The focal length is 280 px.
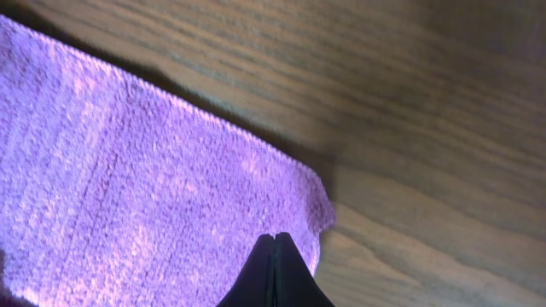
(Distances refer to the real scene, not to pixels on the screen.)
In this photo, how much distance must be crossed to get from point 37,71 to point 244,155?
111 millimetres

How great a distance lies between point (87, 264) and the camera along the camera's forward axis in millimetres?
153

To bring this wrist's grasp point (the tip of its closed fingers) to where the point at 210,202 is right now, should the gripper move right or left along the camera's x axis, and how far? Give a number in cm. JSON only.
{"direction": "left", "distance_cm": 3.2}

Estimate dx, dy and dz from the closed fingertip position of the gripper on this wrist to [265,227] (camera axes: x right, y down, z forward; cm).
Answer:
(-0.2, 0.5, 5.4)

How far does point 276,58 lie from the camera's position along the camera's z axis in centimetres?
13.7

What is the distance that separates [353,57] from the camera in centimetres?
13.6

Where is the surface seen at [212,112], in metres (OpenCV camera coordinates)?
(-0.030, -0.020, 0.141)

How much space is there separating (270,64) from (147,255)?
12.2 cm

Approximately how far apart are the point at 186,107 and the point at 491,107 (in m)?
0.155

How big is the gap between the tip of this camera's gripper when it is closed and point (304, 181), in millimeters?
56

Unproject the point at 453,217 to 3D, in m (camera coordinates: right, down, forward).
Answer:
(0.099, 0.035, 0.149)

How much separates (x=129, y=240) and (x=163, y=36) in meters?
0.109

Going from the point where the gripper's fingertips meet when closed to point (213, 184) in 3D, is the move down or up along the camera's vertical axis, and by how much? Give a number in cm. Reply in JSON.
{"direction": "up", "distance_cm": 1.8}

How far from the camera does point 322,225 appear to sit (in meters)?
0.147

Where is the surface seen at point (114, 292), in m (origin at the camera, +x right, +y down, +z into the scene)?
(-0.088, 0.079, 0.155)

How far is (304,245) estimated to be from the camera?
0.486 ft

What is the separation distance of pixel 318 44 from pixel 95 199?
141mm

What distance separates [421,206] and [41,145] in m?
0.202

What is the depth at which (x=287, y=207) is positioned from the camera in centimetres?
14.6

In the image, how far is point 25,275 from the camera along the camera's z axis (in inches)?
6.07

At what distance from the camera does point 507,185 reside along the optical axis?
0.479ft

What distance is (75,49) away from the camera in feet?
0.446
